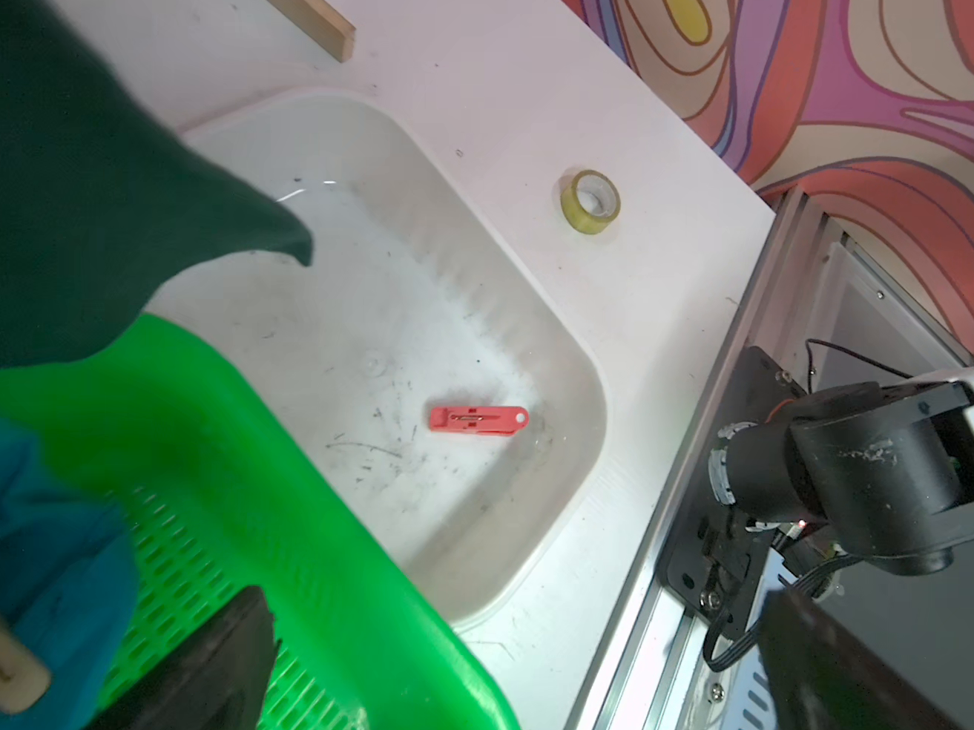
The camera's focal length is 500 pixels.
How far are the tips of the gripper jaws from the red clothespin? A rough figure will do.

19 cm in a straight line.

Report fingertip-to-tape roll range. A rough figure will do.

About 34 cm from the tape roll.

